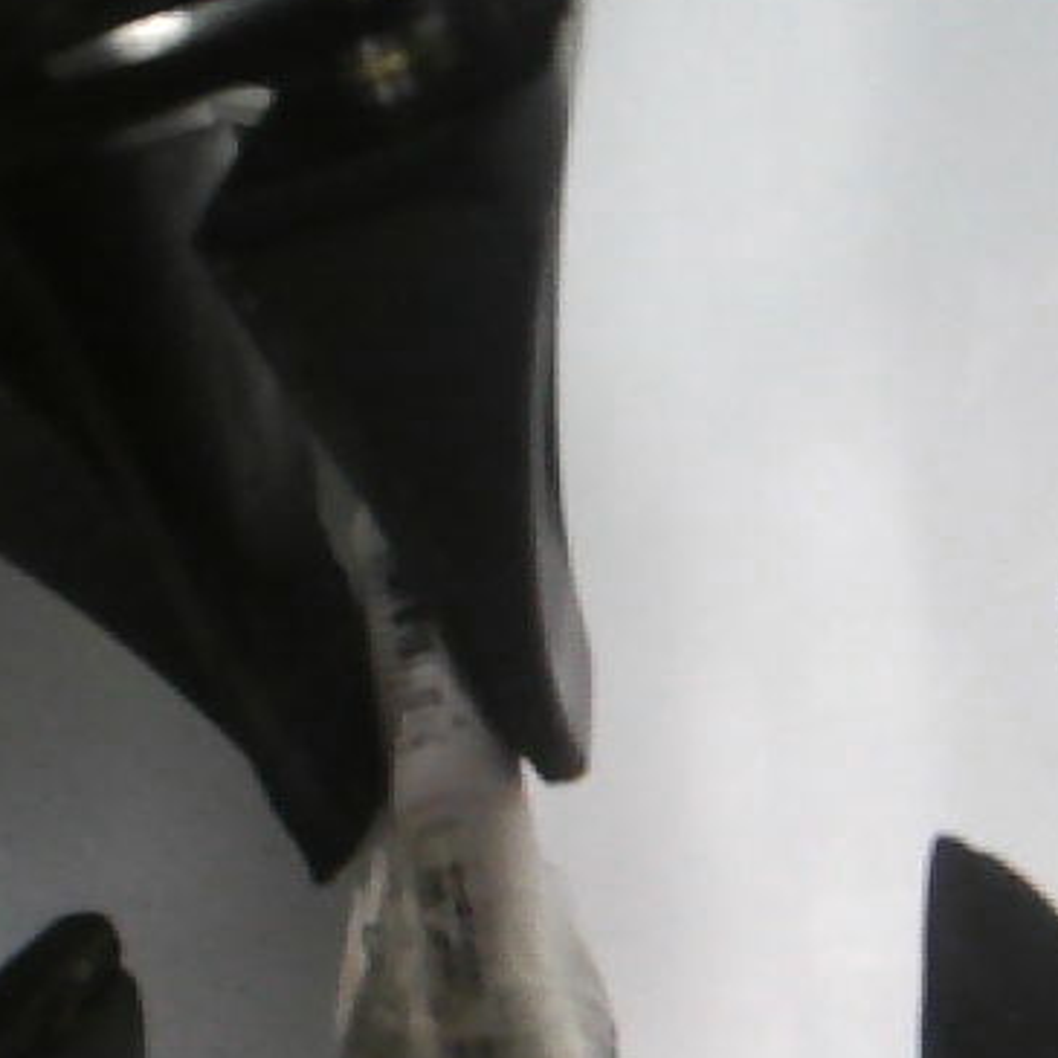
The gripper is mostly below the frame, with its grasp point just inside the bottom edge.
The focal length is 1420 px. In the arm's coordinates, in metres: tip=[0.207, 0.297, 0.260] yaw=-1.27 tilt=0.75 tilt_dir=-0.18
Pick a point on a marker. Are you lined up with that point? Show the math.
Marker: pixel (453, 975)
Where the gripper would land if lowered vertically: (473, 1016)
Error right in the image ≈ -0.002 m
Error up in the image ≈ 0.004 m
Image right, in the arm's axes = (cos(yaw), sin(yaw)) = (cos(-1.27), sin(-1.27)) = (0.296, -0.955)
Image up, in the arm's axes = (-sin(yaw), cos(yaw)) = (0.955, 0.296)
Move = error right × image right + error up × image up = -0.002 × (0.296, -0.955) + 0.004 × (0.955, 0.296) = (0.003, 0.003) m
Target = tip + move = (0.207, 0.297) + (0.003, 0.003) = (0.210, 0.300) m
Length of the move = √(0.003² + 0.003²) = 0.004 m
Lined up (within 0.02 m)? 0.004 < 0.02, so yes
